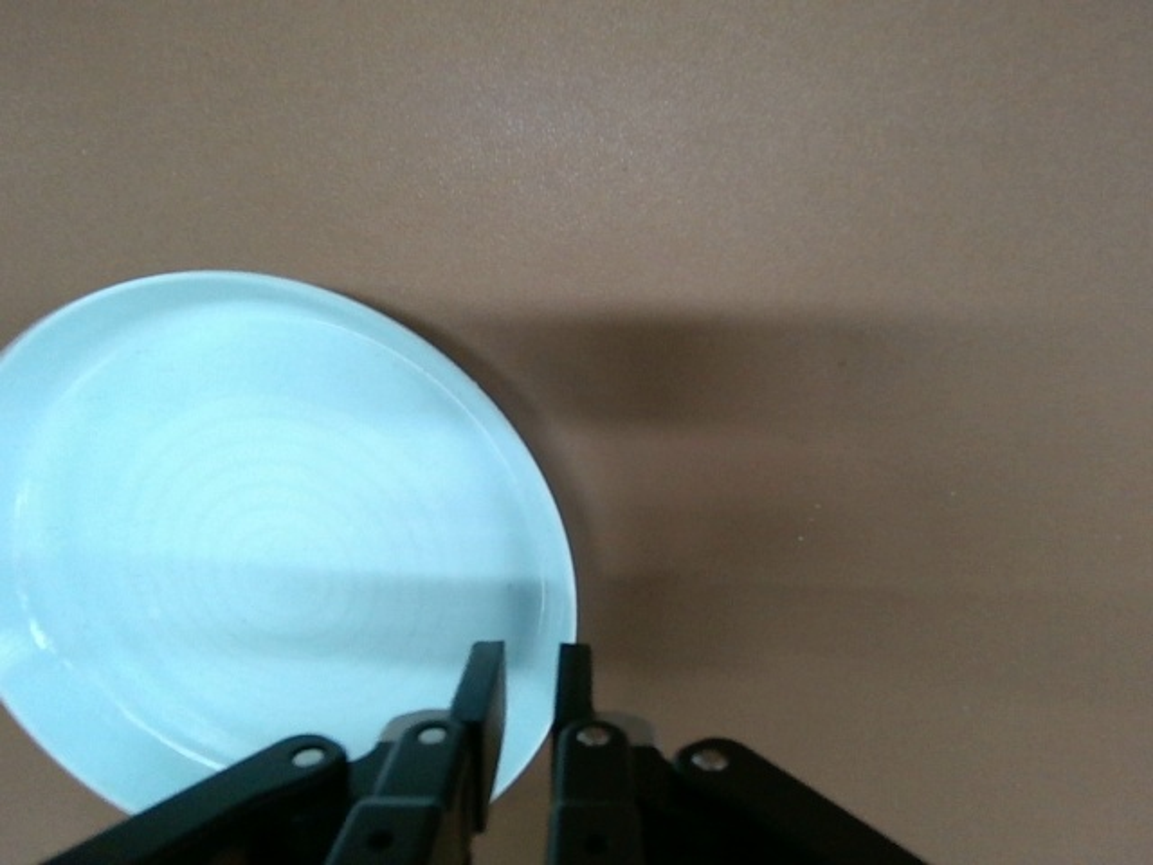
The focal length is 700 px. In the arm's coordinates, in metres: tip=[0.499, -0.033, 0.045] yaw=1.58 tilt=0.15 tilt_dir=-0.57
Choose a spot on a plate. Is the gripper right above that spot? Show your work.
Plate: at (274, 514)
Spot straight below the gripper: (552, 612)
Gap right in the image ≈ -0.082 m
Gap up in the image ≈ 0.026 m
Image right, in the arm's axes = (cos(yaw), sin(yaw)) = (cos(1.58), sin(1.58)) = (-0.009, 1.000)
Image up, in the arm's axes = (-sin(yaw), cos(yaw)) = (-1.000, -0.009)
Move = gap right · image right + gap up · image up = -0.082 · (-0.009, 1.000) + 0.026 · (-1.000, -0.009) = (-0.025, -0.082) m
Goal = tip + move = (0.499, -0.033) + (-0.025, -0.082) = (0.474, -0.115) m
Distance to move = √((-0.025)² + (-0.082)²) = 0.086 m
Lined up (within 0.02 m)? 0.086 ≥ 0.02, so no
